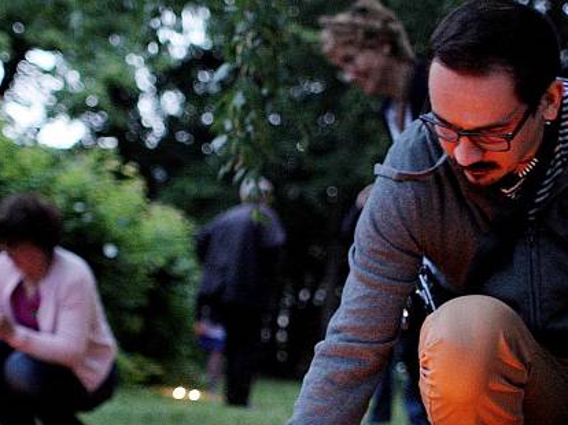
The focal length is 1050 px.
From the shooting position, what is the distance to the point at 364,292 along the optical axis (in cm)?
250

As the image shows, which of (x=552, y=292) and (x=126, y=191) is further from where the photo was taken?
(x=126, y=191)

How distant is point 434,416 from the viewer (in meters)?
2.61

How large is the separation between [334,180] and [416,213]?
17.0m

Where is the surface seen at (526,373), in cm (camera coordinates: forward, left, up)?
(259, -60, -40)

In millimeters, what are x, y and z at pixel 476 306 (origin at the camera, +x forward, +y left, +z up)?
(2589, -475, -233)

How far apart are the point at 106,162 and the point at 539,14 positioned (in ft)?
31.0

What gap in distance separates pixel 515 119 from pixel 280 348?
2043 cm

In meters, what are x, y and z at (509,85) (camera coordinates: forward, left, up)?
(2.37, -0.50, 0.28)

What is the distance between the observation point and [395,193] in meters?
2.58

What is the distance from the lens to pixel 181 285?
1219 cm

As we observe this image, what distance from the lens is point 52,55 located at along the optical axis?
2330cm

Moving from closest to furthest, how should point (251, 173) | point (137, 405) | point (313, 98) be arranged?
point (251, 173)
point (137, 405)
point (313, 98)

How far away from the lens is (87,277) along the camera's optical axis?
207 inches

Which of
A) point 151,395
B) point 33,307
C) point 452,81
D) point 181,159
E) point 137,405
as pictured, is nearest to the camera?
point 452,81

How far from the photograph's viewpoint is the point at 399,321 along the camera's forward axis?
2.52 m

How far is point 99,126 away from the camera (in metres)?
25.4

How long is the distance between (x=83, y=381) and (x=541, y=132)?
336 cm

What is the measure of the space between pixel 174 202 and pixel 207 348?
800 centimetres

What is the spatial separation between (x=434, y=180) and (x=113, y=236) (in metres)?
8.45

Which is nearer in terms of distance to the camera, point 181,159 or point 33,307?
point 33,307

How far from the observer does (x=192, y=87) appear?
2577 centimetres

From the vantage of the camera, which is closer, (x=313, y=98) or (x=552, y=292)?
(x=552, y=292)
